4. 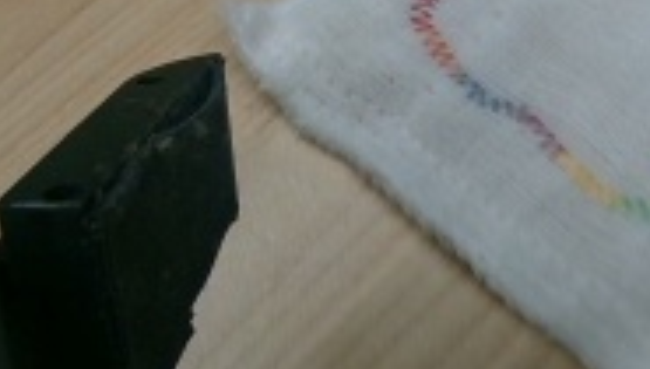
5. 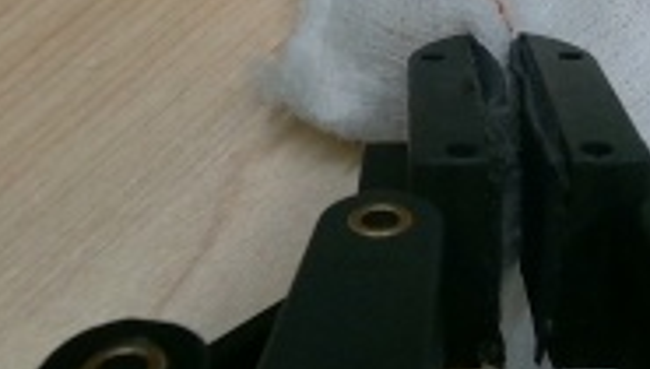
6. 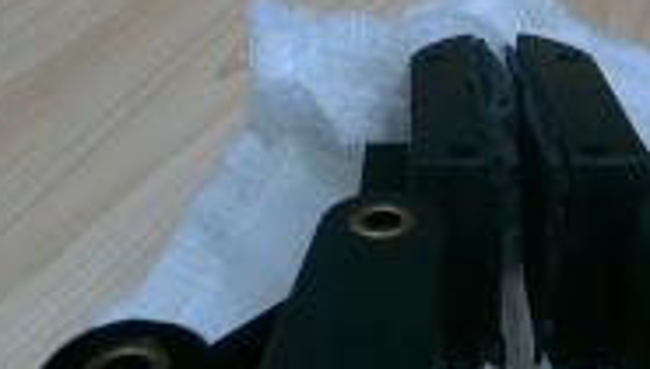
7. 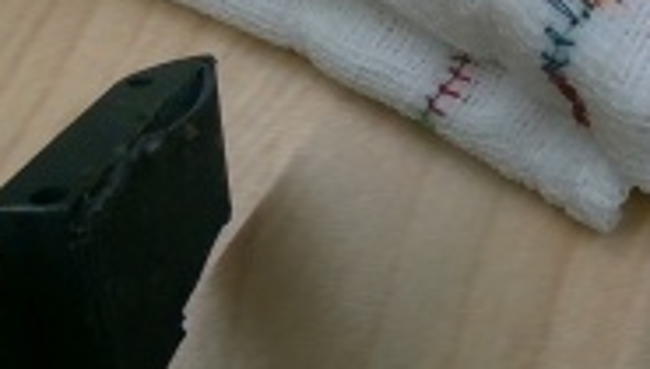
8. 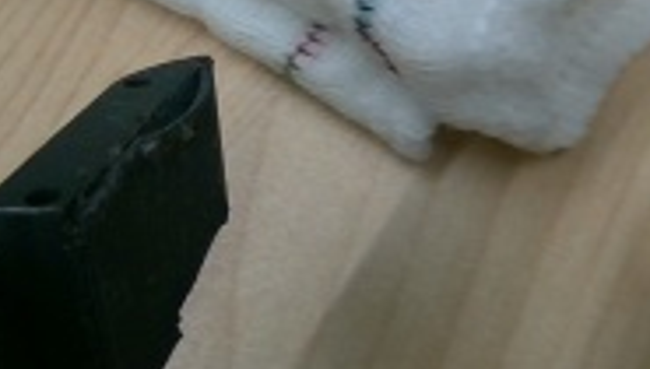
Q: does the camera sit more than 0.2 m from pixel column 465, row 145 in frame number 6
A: nope
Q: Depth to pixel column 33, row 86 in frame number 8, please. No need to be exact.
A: Its depth is about 0.16 m.
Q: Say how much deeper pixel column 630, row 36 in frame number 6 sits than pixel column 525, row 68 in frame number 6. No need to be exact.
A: Roughly 0.09 m.
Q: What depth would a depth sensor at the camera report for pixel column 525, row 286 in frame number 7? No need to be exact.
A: Roughly 0.10 m.
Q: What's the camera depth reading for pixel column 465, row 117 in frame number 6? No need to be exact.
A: Approximately 0.09 m.
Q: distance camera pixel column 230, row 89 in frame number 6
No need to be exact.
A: 0.20 m or so.
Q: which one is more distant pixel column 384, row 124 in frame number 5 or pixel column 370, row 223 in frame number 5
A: Pixel column 384, row 124 in frame number 5 lies farther out.
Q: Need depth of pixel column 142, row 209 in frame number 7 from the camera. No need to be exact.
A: Depth: 0.08 m.
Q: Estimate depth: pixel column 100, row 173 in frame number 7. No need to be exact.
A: It's 0.07 m away.
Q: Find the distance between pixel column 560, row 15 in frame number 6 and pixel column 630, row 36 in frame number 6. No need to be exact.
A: About 0.02 m apart.
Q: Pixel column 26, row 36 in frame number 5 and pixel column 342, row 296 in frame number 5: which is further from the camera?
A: Pixel column 26, row 36 in frame number 5 is the farther one.
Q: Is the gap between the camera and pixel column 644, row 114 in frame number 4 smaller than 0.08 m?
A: nope
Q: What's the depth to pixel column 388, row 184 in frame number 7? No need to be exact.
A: Close to 0.11 m.
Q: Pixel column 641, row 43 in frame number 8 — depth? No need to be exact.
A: Roughly 0.12 m.
